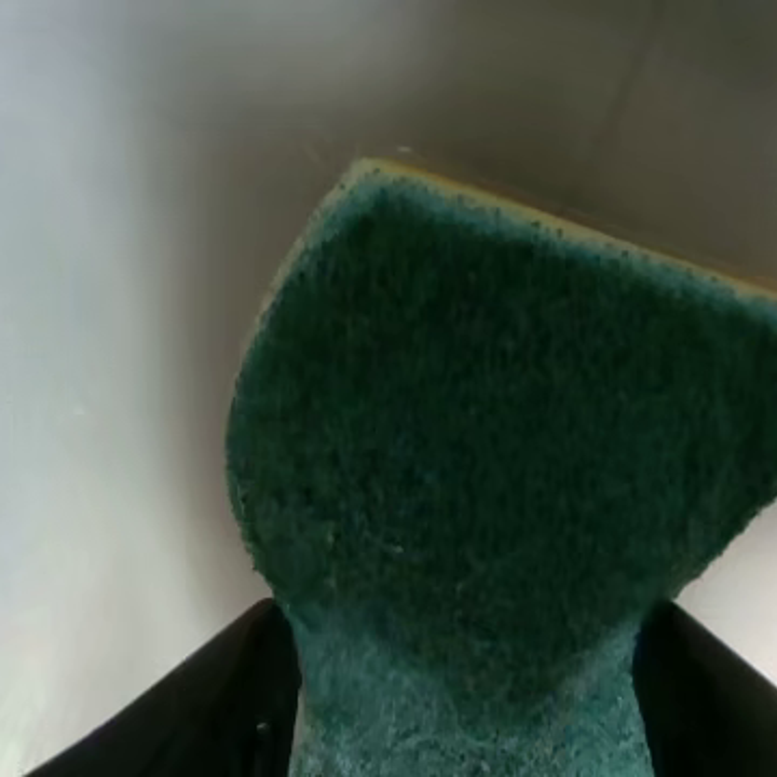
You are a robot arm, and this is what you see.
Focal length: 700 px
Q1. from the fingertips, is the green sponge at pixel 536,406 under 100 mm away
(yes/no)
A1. Yes.

